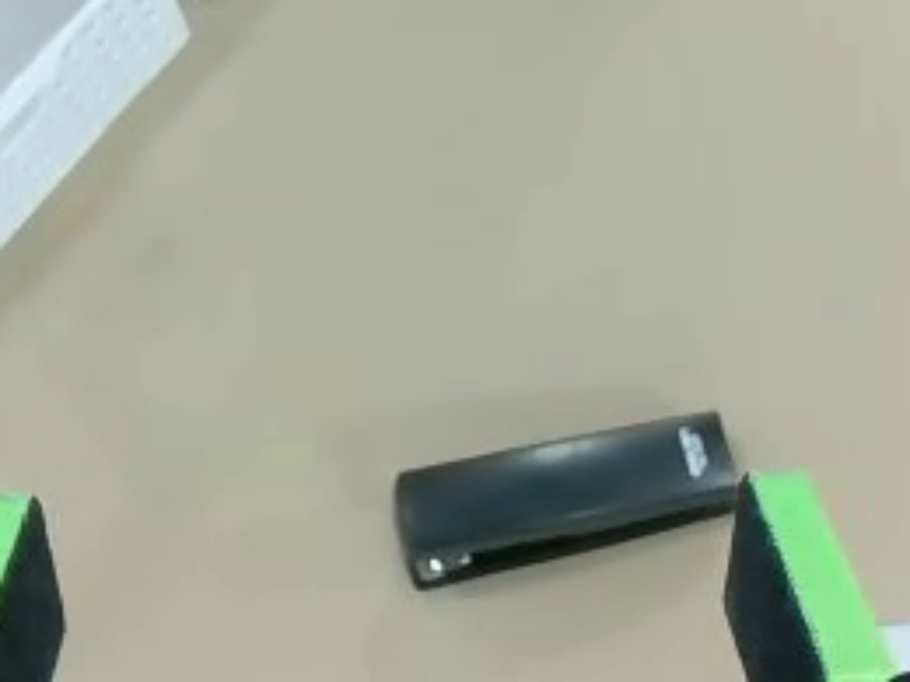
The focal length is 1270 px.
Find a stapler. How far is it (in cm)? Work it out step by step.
Location: (565, 498)
Edge pixels: (400, 535), (729, 452)
Size in pixels = sqrt((729 - 400)^2 + (535 - 452)^2) = 339 px
True size: about 11.3 cm
Depth = focal length * true size / size in pixels = 1270 * 11.3 / 339 = 42.3 cm
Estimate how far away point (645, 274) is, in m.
0.472
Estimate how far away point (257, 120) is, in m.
0.545
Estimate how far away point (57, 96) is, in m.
0.516
